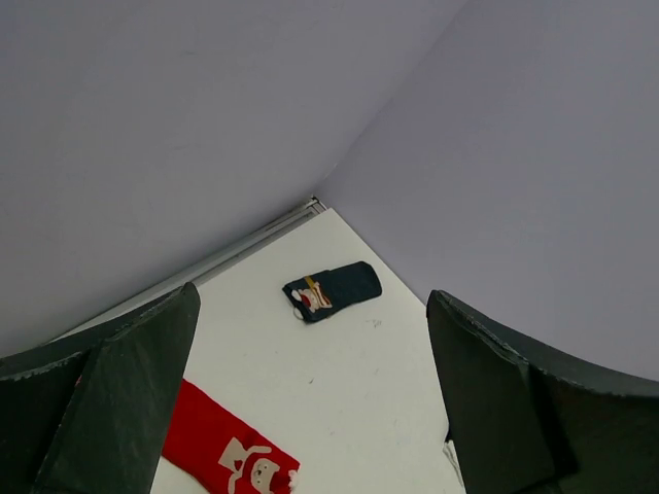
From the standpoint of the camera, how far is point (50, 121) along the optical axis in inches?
9.49

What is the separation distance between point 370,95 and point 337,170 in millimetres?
249

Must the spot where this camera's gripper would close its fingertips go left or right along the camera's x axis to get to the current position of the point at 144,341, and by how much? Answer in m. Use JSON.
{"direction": "left", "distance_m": 0.043}

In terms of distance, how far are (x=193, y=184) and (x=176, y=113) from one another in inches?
4.93

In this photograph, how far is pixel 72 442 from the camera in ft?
0.255

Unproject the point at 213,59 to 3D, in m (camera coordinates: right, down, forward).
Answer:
(-0.088, -0.147, 0.308)

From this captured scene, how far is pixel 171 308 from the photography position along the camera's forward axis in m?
0.125

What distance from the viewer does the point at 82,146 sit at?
0.903ft

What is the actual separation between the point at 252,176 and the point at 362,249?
0.412 m

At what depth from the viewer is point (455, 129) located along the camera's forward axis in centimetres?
74.9

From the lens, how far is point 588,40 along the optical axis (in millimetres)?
605

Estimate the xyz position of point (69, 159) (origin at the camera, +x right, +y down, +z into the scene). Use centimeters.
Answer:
(-17.9, -6.3, 27.6)

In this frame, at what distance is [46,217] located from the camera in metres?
0.304

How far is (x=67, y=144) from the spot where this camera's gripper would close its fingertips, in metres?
0.221

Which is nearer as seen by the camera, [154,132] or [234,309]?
[154,132]

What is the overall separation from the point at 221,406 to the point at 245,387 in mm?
44

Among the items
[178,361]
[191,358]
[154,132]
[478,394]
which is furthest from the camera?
[191,358]

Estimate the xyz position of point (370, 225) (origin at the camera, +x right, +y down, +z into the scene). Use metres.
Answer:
(0.095, -0.054, 0.913)

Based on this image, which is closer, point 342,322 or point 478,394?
point 478,394

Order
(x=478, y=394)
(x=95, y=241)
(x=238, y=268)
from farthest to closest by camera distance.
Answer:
(x=238, y=268), (x=95, y=241), (x=478, y=394)

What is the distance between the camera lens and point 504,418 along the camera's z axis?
0.278ft

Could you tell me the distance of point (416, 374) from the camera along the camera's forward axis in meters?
0.762

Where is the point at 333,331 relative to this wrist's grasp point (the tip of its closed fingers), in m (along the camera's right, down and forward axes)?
(0.015, 0.126, 0.556)

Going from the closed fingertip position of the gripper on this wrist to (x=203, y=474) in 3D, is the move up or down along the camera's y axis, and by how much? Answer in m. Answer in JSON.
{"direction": "down", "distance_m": 0.235}

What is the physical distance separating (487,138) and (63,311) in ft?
2.306

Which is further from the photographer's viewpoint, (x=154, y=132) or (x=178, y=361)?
(x=154, y=132)

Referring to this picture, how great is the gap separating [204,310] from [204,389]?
0.117 metres
